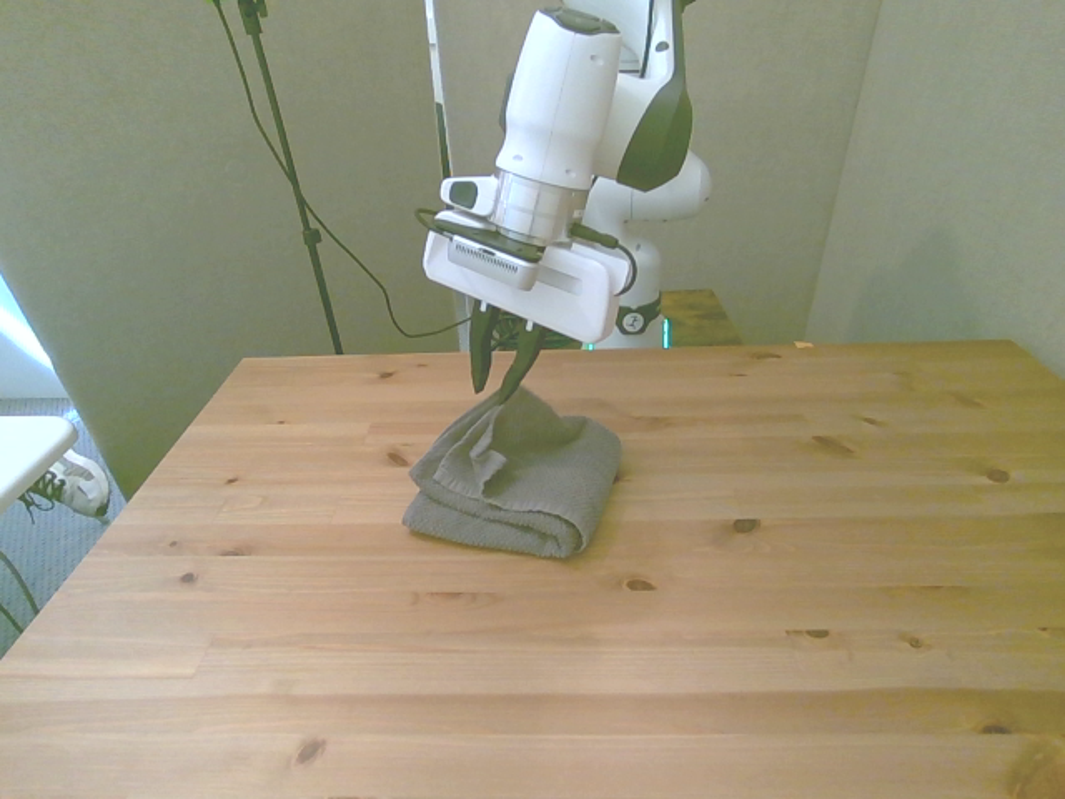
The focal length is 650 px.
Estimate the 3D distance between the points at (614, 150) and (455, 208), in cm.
15.9
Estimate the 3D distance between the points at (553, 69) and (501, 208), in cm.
11.6
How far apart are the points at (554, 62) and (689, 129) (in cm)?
16.6
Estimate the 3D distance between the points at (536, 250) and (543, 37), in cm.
16.8
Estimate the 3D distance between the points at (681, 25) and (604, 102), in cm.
21.8
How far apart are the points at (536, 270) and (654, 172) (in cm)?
14.9
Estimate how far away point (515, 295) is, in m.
0.61
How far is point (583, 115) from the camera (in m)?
0.52
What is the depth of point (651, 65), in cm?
65.6
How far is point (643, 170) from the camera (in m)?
0.61
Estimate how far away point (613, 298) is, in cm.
59.1
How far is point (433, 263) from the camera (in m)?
0.64
